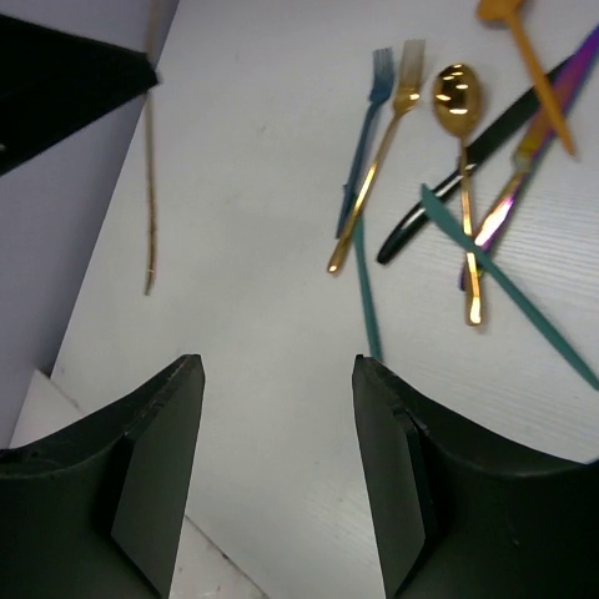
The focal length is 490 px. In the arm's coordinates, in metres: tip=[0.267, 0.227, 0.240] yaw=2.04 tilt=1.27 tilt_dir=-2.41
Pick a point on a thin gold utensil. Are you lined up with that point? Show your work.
Thin gold utensil: at (411, 69)
Spot straight below the gripper: (510, 414)
Gap right in the picture: about -0.039 m
Gap up in the picture: about 0.298 m
Picture right, in the arm's axes = (cos(yaw), sin(yaw)) = (cos(2.04), sin(2.04)) = (-0.452, 0.892)
Picture up, in the arm's axes = (-sin(yaw), cos(yaw)) = (-0.892, -0.452)
Move = gap right * picture right + gap up * picture up = -0.039 * (-0.452, 0.892) + 0.298 * (-0.892, -0.452) = (-0.248, -0.169) m
New position = tip + move = (0.267, 0.227) + (-0.248, -0.169) = (0.019, 0.058) m
Distance to move = sqrt((-0.248)^2 + (-0.169)^2) = 0.300 m
Lined up (within 0.02 m)? 0.300 >= 0.02, so no
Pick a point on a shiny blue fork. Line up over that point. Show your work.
Shiny blue fork: at (383, 56)
Spot straight below the gripper: (510, 414)
Gap right in the picture: about -0.063 m
Gap up in the picture: about 0.327 m
Picture right, in the arm's axes = (cos(yaw), sin(yaw)) = (cos(2.04), sin(2.04)) = (-0.452, 0.892)
Picture up, in the arm's axes = (-sin(yaw), cos(yaw)) = (-0.892, -0.452)
Move = gap right * picture right + gap up * picture up = -0.063 * (-0.452, 0.892) + 0.327 * (-0.892, -0.452) = (-0.263, -0.204) m
New position = tip + move = (0.267, 0.227) + (-0.263, -0.204) = (0.004, 0.023) m
Distance to move = sqrt((-0.263)^2 + (-0.204)^2) = 0.333 m
Lined up before the move (within 0.02 m)? 0.333 >= 0.02, so no
